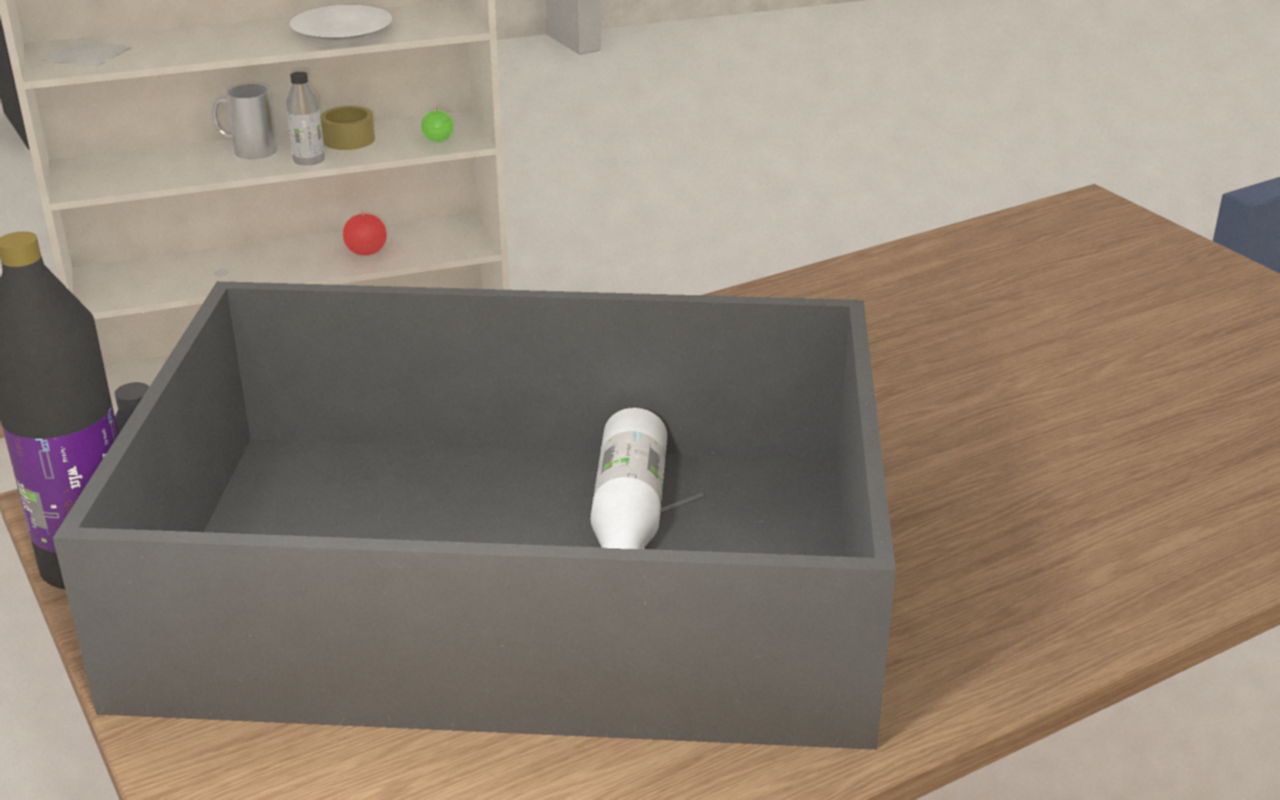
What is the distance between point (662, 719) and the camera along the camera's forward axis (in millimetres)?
1180

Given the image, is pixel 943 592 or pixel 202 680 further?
pixel 943 592

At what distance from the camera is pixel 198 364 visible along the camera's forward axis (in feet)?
4.54

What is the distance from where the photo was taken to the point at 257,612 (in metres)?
1.15

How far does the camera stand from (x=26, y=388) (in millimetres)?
1240

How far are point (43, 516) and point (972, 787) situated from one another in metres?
1.31

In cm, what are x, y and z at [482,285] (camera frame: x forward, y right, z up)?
(320.6, -32.1, 23.4)

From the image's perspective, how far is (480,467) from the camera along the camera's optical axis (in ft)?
4.92

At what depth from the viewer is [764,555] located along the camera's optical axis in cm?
110.8

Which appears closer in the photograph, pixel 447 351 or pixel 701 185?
pixel 447 351

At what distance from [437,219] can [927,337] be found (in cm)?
157.7

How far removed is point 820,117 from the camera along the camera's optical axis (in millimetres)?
4159

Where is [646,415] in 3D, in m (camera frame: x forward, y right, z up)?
(1.470, 0.006, -0.014)

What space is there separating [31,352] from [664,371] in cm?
55.5

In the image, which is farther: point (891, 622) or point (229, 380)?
point (229, 380)

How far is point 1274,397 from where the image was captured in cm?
161.1

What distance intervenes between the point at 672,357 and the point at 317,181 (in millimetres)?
1697
